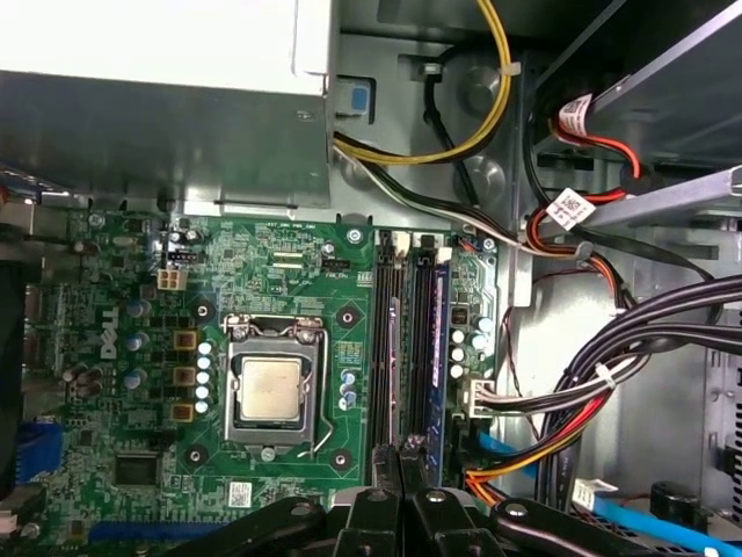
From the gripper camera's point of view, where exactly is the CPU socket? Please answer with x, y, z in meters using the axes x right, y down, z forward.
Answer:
(-0.048, 0.036, 0.237)
